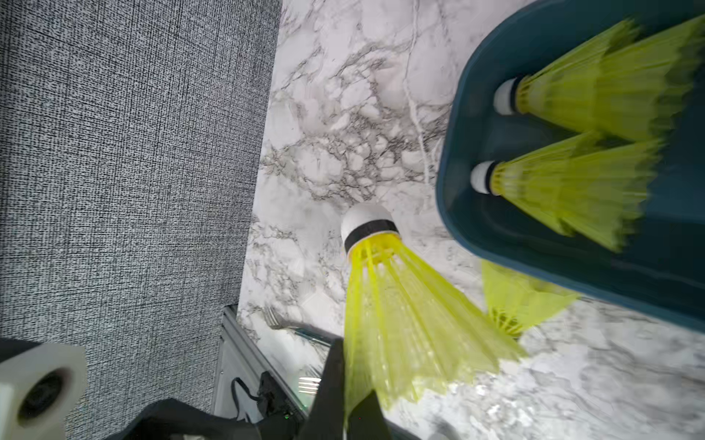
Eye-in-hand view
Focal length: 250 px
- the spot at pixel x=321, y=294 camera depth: 38.5 cm
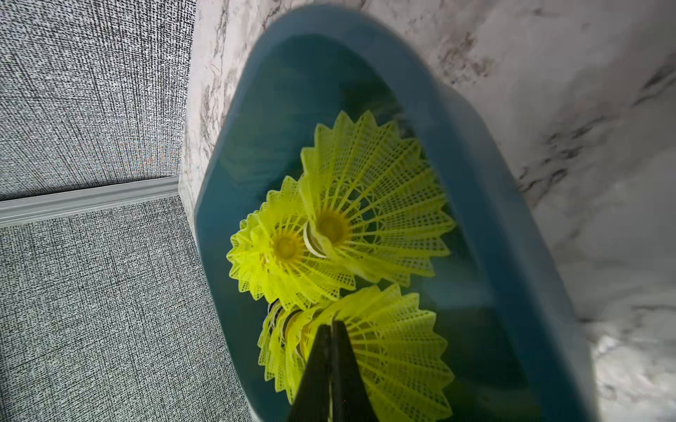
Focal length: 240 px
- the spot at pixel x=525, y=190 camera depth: 8.3 cm
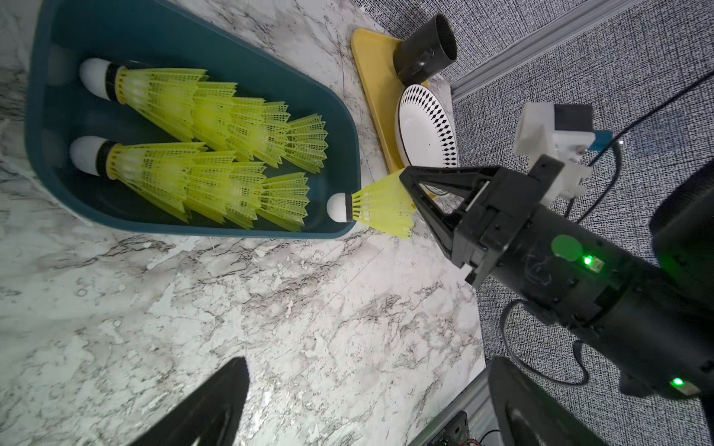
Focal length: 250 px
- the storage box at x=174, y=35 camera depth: 20.4 cm
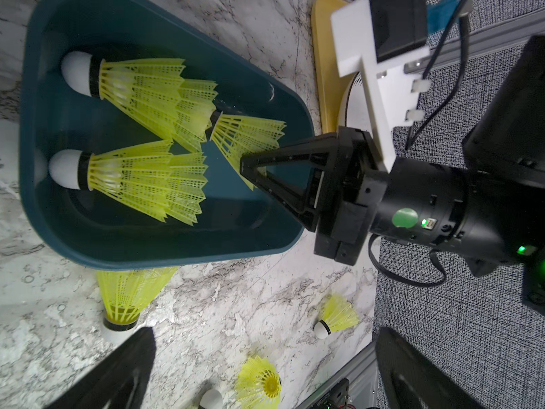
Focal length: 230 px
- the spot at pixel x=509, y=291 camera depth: 51.3 cm
